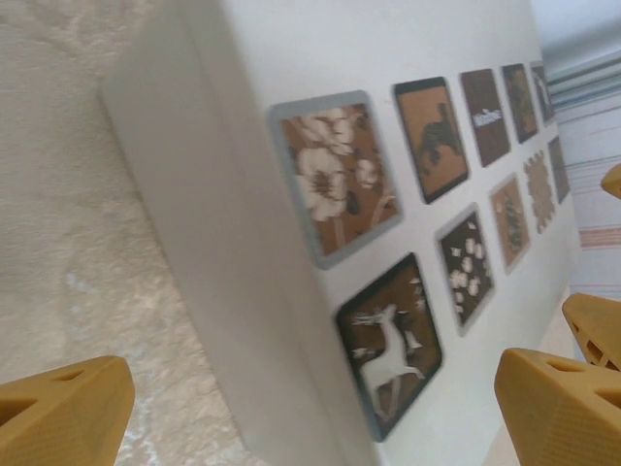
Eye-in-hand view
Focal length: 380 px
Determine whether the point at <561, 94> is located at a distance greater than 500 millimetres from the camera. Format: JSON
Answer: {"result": true}
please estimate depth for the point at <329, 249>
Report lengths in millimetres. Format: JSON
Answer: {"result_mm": 90}
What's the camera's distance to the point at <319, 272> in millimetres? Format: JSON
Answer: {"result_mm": 87}
